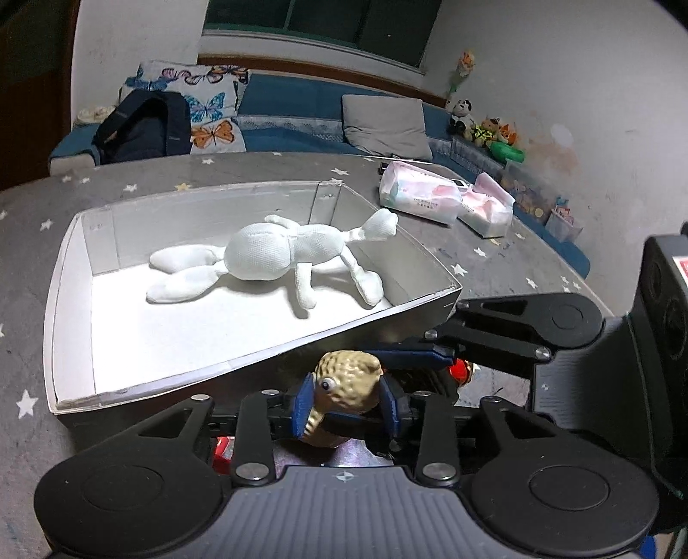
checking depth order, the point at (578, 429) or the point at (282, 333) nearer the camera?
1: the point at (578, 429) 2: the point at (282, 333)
1
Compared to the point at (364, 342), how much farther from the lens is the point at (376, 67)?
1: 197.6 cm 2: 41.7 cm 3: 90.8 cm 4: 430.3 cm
1
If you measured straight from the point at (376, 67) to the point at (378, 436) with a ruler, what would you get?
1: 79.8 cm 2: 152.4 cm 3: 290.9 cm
3
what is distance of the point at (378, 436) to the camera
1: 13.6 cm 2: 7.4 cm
1
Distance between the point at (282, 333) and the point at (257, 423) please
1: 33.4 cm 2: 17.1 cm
2
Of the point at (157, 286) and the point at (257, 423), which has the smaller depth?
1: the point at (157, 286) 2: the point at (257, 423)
2
